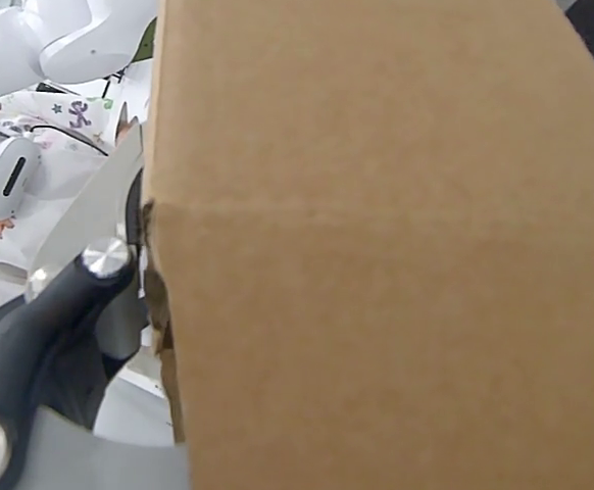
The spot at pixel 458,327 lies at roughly 0.072 m from the camera.
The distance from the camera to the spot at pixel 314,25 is 0.087 m.
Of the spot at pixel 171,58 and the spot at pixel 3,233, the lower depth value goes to the spot at pixel 171,58.
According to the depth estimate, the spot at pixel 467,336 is 0.072 m from the camera.
